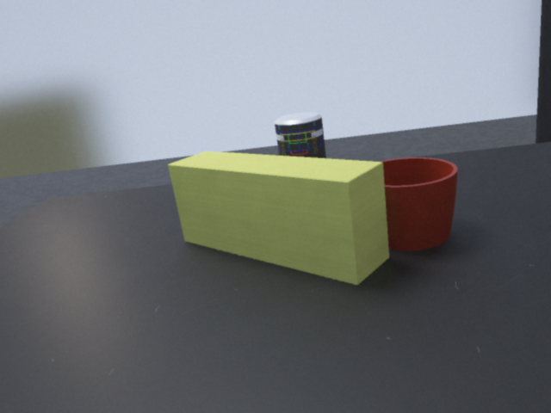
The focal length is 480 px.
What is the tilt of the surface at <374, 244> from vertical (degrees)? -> 0°.
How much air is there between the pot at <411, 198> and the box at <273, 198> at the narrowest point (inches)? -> 0.4 in.
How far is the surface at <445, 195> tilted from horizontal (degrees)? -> 85°.
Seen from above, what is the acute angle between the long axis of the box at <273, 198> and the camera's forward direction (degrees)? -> 47°.
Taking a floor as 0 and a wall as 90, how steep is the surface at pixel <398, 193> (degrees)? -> 88°.
